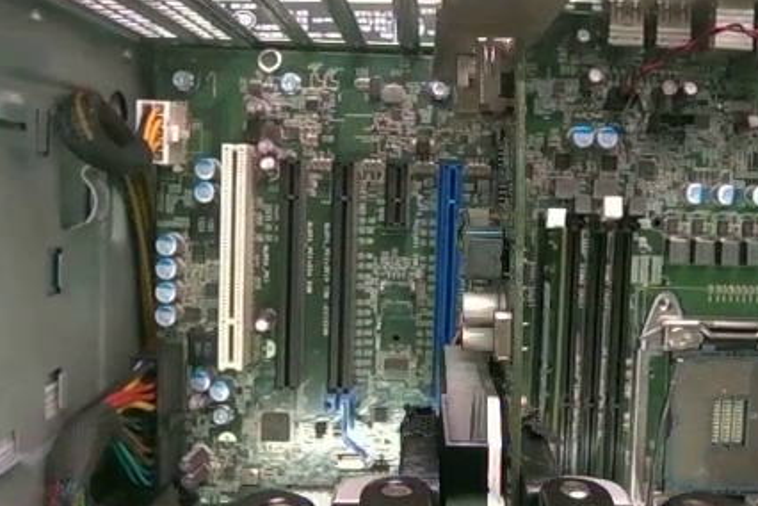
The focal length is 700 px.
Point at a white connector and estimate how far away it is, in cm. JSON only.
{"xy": [235, 253], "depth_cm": 26.5}
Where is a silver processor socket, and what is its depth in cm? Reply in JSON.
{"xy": [733, 396], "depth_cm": 28.0}
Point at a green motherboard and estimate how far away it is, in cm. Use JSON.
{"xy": [378, 314], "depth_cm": 27.7}
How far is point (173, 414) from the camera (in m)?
0.263
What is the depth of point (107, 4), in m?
0.206
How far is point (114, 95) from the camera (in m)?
0.251
